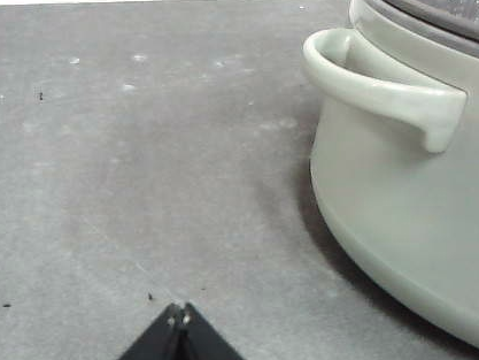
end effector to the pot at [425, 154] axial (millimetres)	82
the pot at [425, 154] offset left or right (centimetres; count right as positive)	9.5
